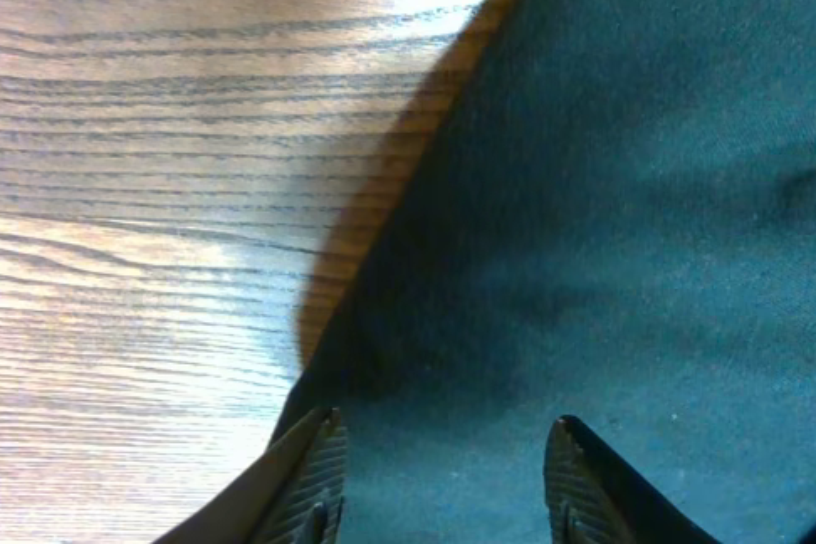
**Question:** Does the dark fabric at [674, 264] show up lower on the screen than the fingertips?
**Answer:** no

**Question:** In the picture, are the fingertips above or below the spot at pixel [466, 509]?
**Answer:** above

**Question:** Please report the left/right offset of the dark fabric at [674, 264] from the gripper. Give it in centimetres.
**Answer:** right by 6.5cm

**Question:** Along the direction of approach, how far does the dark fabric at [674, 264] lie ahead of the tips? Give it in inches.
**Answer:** 2.6in

